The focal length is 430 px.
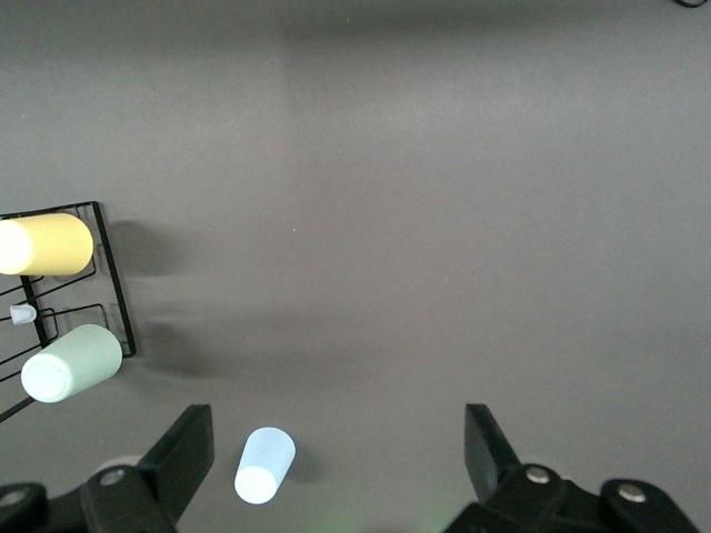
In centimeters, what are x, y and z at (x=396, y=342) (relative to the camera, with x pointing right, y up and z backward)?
(5.3, -10.5, -61.1)

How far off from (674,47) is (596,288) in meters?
0.310

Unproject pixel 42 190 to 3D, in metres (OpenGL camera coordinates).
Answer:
(-0.432, 0.106, -0.582)

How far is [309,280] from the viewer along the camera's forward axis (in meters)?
0.595

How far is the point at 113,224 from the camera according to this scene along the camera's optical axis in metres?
0.589

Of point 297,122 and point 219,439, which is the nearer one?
point 297,122

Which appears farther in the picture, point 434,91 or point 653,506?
point 434,91

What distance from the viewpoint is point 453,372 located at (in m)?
0.618

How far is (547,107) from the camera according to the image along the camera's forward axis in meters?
0.538

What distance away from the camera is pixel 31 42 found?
54.1 cm

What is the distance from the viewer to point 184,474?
0.420ft

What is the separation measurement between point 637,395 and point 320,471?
1.579 ft

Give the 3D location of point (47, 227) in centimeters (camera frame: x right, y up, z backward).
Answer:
(-34.3, 4.5, -46.9)

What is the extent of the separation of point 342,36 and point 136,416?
2.025 feet

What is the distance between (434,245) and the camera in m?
0.579

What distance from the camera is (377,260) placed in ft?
1.923

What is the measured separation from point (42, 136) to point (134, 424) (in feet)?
1.417

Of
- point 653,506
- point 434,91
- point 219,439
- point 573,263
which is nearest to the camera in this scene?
point 653,506

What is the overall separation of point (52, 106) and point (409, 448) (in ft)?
2.248

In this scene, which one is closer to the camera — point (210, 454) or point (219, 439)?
point (210, 454)

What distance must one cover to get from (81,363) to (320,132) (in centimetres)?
39.4

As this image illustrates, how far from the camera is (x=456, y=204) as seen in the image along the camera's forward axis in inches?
22.33

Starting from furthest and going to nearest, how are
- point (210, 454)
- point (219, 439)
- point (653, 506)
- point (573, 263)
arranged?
point (219, 439) > point (573, 263) > point (210, 454) > point (653, 506)
